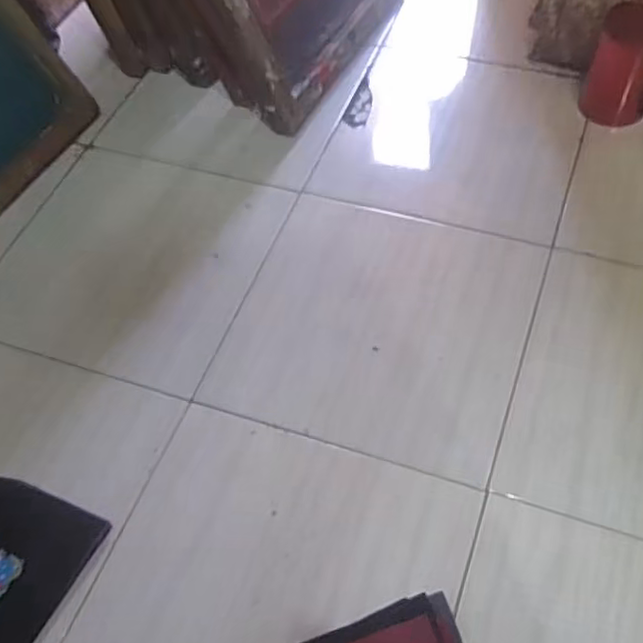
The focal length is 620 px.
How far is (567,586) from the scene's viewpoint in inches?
25.19

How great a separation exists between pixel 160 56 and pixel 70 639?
1.01m

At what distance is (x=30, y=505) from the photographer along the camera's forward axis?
739 mm

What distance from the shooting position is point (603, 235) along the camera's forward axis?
0.94 meters

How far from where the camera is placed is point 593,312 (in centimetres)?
84.9

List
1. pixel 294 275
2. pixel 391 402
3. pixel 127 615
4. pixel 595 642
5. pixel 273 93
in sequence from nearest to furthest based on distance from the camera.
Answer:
pixel 595 642 → pixel 127 615 → pixel 391 402 → pixel 294 275 → pixel 273 93

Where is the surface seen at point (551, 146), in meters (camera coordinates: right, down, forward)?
(0.379, -0.279, 1.046)

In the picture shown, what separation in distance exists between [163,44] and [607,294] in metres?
0.89

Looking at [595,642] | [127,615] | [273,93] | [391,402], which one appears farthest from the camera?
[273,93]

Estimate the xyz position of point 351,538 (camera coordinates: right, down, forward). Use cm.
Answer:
(3.6, 25.6, 69.6)

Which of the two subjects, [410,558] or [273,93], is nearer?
[410,558]

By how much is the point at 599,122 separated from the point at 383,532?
799 millimetres

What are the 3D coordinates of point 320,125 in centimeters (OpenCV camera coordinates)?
(0.1, -33.3, 113.5)

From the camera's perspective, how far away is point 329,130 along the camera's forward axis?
1.13 m

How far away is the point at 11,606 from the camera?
678mm

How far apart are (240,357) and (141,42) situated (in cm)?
69.9

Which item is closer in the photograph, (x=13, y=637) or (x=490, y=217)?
(x=13, y=637)

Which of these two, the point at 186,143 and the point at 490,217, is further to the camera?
the point at 186,143

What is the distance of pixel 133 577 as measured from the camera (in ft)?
2.27

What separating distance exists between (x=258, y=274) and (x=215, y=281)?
0.214ft

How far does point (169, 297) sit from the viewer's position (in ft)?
3.10

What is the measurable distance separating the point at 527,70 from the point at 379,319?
62.8cm

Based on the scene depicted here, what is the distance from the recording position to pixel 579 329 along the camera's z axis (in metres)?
0.84
